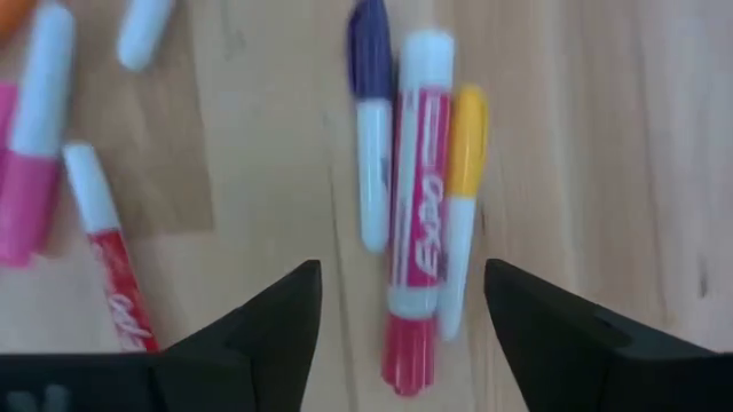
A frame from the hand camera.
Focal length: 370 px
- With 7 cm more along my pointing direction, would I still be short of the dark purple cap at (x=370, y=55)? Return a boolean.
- false
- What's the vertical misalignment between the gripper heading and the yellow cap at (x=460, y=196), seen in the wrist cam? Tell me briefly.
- Around 1.6 cm up, I think.
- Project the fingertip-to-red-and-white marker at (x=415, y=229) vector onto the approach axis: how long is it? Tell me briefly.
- Approx. 1.4 cm.
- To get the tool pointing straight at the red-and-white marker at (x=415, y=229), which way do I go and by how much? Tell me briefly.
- 0.5 cm right and 0.7 cm up should do it.
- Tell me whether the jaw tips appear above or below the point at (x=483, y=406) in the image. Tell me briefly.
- The jaw tips appear above the point at (x=483, y=406) in the image.
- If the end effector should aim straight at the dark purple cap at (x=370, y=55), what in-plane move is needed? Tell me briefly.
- Shift 1.0 cm left and 6.0 cm up.
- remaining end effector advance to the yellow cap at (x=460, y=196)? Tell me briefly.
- Around 2.3 cm forward.
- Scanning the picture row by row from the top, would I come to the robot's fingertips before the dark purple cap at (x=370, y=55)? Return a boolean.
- False.
